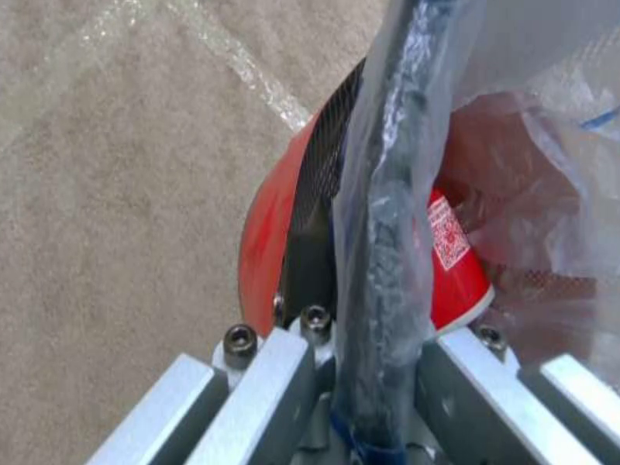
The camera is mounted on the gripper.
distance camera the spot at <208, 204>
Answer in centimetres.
47.3 centimetres
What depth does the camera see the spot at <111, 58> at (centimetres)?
48.0 centimetres
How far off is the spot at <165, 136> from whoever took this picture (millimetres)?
477 millimetres
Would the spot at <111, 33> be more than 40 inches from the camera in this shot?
no
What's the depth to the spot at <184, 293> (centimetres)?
43.0 centimetres
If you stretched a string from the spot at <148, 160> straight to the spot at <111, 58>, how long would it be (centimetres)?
12.1 centimetres
